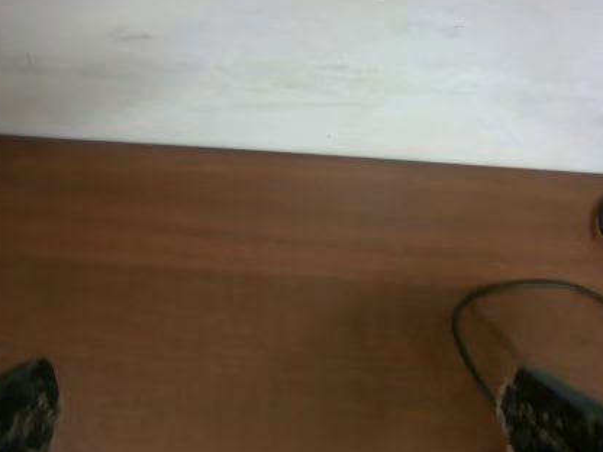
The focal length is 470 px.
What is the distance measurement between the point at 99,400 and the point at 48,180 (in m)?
0.27

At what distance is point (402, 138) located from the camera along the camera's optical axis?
52.4 cm

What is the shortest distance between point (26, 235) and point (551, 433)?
1.848 ft

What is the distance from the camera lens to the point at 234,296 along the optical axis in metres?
0.50

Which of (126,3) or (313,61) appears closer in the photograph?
(126,3)

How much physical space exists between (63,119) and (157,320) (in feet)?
0.86

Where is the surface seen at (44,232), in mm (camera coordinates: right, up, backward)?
(-290, -7, -523)

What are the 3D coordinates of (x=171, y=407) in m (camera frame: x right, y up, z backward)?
(-0.125, -0.175, -0.451)

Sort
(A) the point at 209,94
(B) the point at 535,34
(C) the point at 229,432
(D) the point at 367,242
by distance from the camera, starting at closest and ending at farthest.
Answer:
(B) the point at 535,34
(C) the point at 229,432
(A) the point at 209,94
(D) the point at 367,242

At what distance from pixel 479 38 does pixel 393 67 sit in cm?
7.4

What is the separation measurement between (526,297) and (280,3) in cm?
37.9

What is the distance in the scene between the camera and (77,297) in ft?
1.62

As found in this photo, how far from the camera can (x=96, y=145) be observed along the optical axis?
570 millimetres

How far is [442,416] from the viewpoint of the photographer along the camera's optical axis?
450 millimetres

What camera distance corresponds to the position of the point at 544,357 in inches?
18.62

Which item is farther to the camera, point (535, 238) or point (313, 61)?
point (535, 238)

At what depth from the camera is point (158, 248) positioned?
0.52 metres

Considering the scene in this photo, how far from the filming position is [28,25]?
0.41 meters

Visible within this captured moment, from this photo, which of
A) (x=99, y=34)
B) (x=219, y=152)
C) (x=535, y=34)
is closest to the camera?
(x=535, y=34)

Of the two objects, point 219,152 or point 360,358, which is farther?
point 219,152

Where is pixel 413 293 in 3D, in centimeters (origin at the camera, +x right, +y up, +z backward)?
(11.8, -7.1, -49.8)

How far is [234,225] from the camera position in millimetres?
528

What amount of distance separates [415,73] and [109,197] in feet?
1.19
